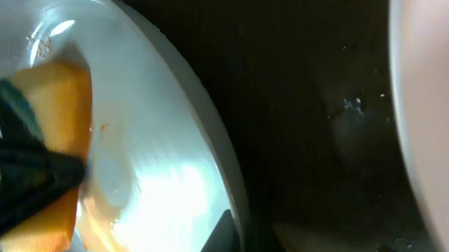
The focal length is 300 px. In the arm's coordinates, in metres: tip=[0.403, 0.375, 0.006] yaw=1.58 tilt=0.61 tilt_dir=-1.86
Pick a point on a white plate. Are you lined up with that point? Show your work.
White plate: pixel (174, 185)
Going straight down, the gripper lands at: (260, 209)
Error right in the image ≈ -0.038 m
Error up in the image ≈ 0.000 m
Image right, in the arm's axes = (cos(yaw), sin(yaw)) = (cos(1.58), sin(1.58)) = (-0.009, 1.000)
Image up, in the arm's axes = (-sin(yaw), cos(yaw)) = (-1.000, -0.009)
Move = error right × image right + error up × image up = -0.038 × (-0.009, 1.000) + 0.000 × (-1.000, -0.009) = (0.000, -0.038) m
Target = tip + move = (0.403, 0.375) + (0.000, -0.038) = (0.403, 0.337) m
Distance to move = √(0.000² + (-0.038)²) = 0.038 m
Lined up (within 0.02 m)? 0.038 ≥ 0.02, so no
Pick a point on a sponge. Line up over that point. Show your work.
Sponge: pixel (45, 94)
Going straight down, the gripper lands at: (260, 209)
Error right in the image ≈ -0.108 m
Error up in the image ≈ 0.032 m
Image right, in the arm's axes = (cos(yaw), sin(yaw)) = (cos(1.58), sin(1.58)) = (-0.009, 1.000)
Image up, in the arm's axes = (-sin(yaw), cos(yaw)) = (-1.000, -0.009)
Move = error right × image right + error up × image up = -0.108 × (-0.009, 1.000) + 0.032 × (-1.000, -0.009) = (-0.031, -0.108) m
Target = tip + move = (0.403, 0.375) + (-0.031, -0.108) = (0.372, 0.267) m
Distance to move = √((-0.031)² + (-0.108)²) = 0.112 m
Lined up before moving (within 0.02 m)? 0.112 ≥ 0.02, so no
